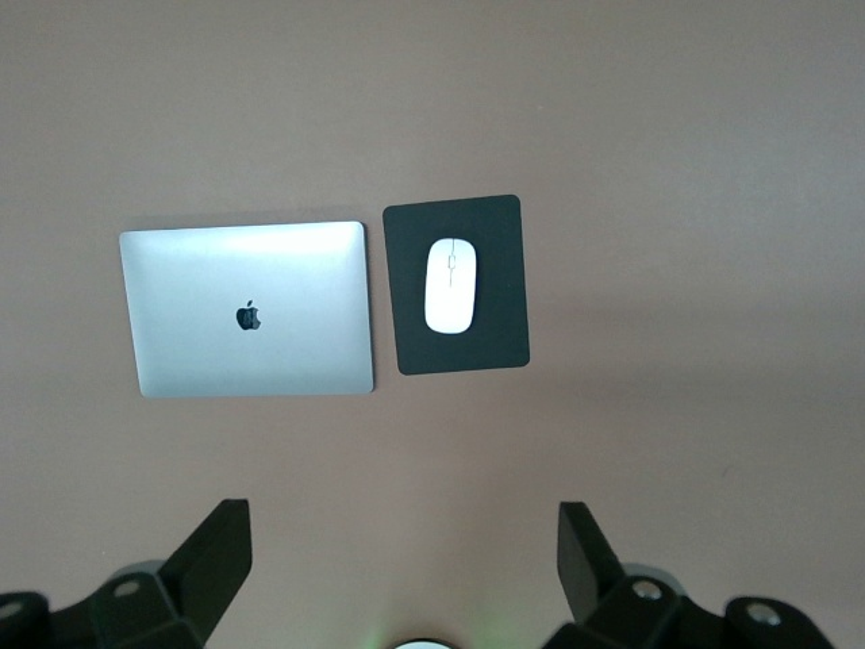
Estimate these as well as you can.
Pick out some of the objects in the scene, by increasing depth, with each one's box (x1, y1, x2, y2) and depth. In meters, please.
- white computer mouse: [424, 238, 477, 334], 0.622 m
- silver laptop: [120, 222, 373, 398], 0.643 m
- black mouse pad: [382, 196, 530, 375], 0.645 m

